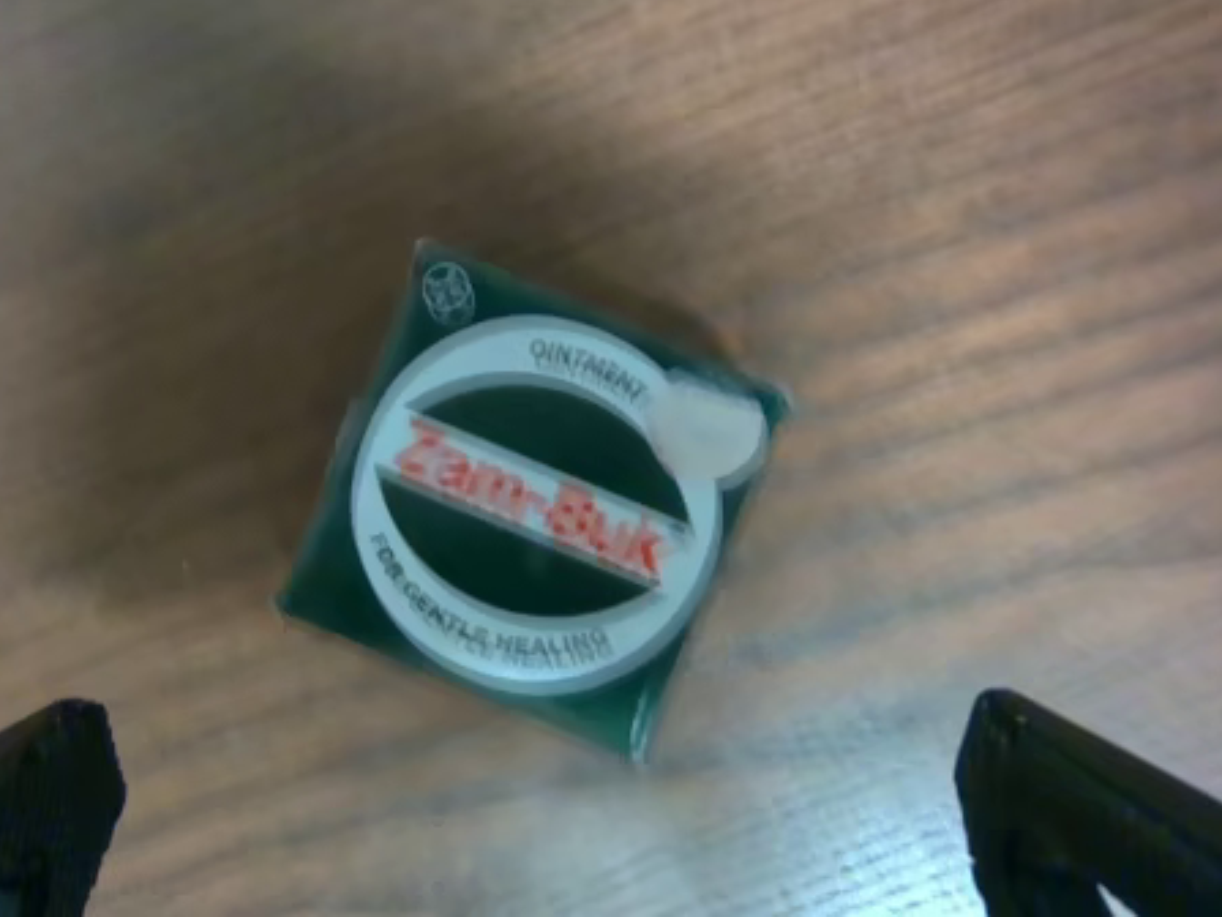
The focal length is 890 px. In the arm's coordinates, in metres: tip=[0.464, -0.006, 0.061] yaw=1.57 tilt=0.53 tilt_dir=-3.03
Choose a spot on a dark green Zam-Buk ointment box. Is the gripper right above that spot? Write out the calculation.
Dark green Zam-Buk ointment box: pixel (549, 454)
Spot straight below the gripper: (528, 669)
Error right in the image ≈ 0.003 m
Error up in the image ≈ 0.033 m
Image right, in the arm's axes = (cos(yaw), sin(yaw)) = (cos(1.57), sin(1.57)) = (0.001, 1.000)
Image up, in the arm's axes = (-sin(yaw), cos(yaw)) = (-1.000, 0.001)
Move = error right * image right + error up * image up = 0.003 * (0.001, 1.000) + 0.033 * (-1.000, 0.001) = (-0.033, 0.003) m
New position = tip + move = (0.464, -0.006) + (-0.033, 0.003) = (0.431, -0.003) m
Length of the move = sqrt((-0.033)^2 + 0.003^2) = 0.033 m
Lined up (within 0.02 m)? 0.033 >= 0.02, so no
